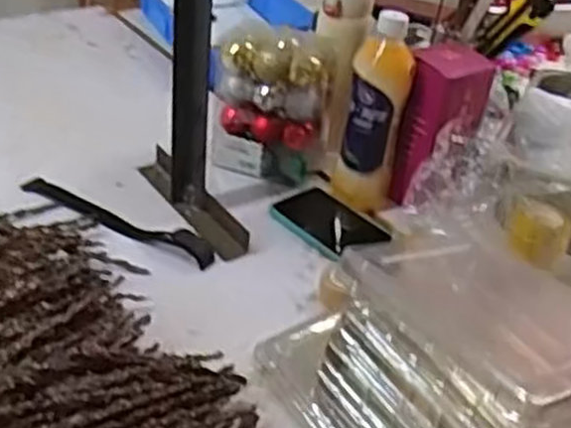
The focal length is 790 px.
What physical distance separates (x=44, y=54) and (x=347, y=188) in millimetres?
504

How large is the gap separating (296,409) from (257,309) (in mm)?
121

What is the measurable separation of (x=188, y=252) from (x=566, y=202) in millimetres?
358

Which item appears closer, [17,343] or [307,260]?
[17,343]

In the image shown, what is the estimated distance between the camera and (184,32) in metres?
0.739

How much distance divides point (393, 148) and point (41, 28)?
63.5 centimetres

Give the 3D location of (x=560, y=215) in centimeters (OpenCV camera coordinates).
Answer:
(25.2, 0.1, 73.3)

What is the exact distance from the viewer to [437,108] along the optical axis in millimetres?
822

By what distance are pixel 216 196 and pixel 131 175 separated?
0.103 metres

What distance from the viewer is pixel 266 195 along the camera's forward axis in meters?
0.862

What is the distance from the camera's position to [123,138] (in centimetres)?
92.6

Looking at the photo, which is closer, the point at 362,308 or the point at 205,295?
the point at 362,308

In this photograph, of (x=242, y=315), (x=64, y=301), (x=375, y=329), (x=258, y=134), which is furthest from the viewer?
(x=258, y=134)

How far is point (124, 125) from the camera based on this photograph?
94.5cm

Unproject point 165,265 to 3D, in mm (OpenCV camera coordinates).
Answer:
(-115, 49, 757)

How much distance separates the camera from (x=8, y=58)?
105.8 cm

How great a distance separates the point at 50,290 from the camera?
60.7cm

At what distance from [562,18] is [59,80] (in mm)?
869

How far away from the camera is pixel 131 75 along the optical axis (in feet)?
3.514

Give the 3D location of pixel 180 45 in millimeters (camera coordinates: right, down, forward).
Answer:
(-101, -161, 744)

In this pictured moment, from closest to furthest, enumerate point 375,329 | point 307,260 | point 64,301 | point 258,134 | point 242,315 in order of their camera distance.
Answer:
point 375,329 < point 64,301 < point 242,315 < point 307,260 < point 258,134

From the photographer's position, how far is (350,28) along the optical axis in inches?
35.21
